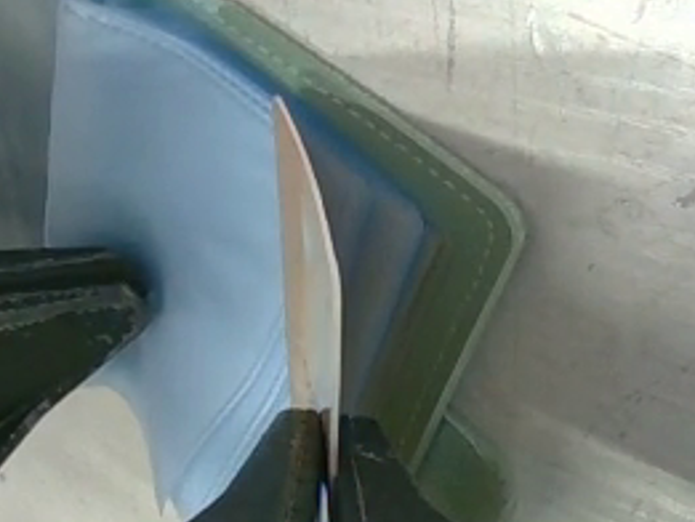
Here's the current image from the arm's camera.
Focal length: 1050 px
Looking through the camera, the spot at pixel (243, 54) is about 160 mm away.
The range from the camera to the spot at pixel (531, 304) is 146 mm.
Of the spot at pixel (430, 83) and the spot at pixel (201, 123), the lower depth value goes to the spot at pixel (430, 83).
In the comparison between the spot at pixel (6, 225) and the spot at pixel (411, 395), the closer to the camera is the spot at pixel (411, 395).
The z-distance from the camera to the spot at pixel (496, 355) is 154 mm.
